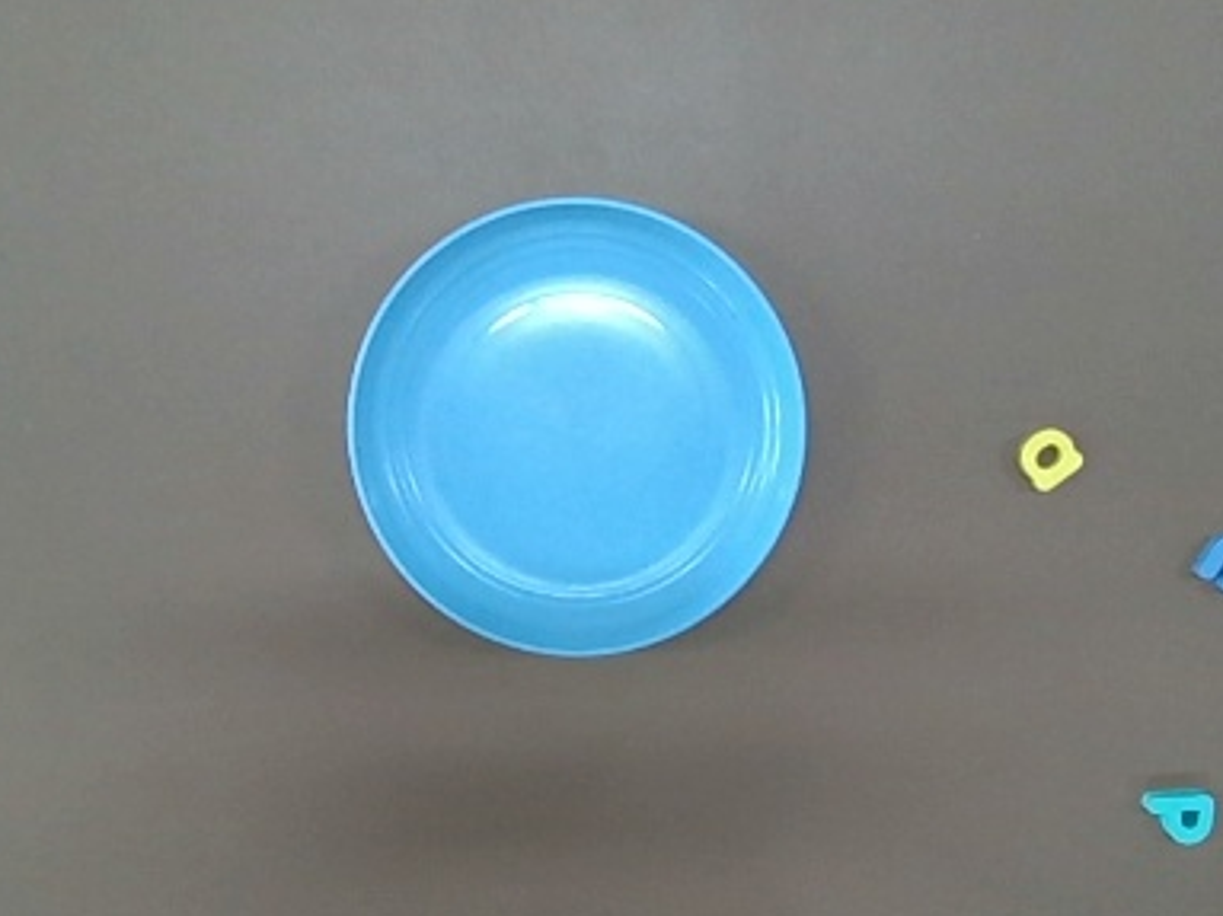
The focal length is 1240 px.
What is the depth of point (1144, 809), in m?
0.595
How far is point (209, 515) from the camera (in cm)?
56.8
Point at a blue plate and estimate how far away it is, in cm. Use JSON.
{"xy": [576, 416], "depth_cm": 55.1}
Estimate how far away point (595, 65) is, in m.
0.525
